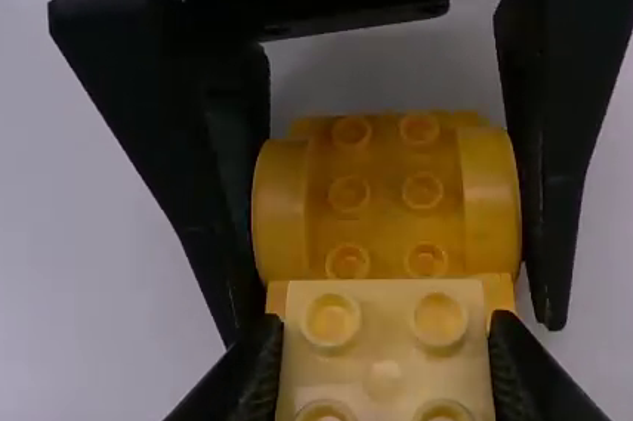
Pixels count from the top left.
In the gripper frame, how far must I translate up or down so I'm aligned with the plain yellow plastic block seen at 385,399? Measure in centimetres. down 0.5 cm
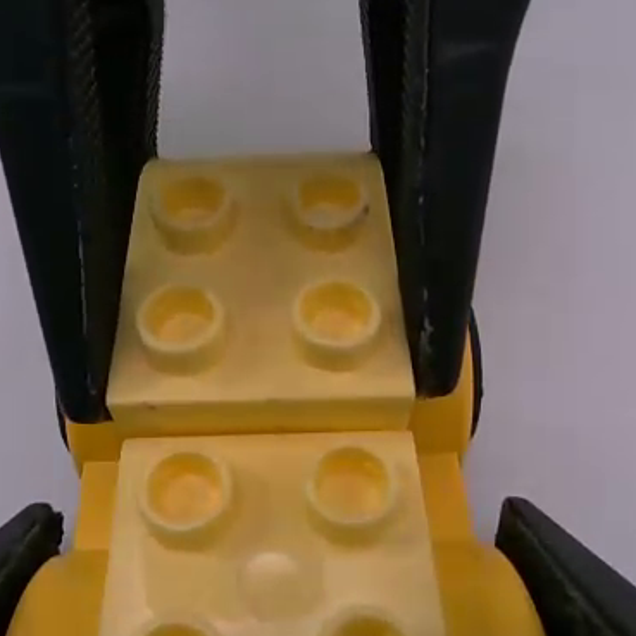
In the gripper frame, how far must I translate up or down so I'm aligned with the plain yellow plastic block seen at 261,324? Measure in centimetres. up 3.6 cm
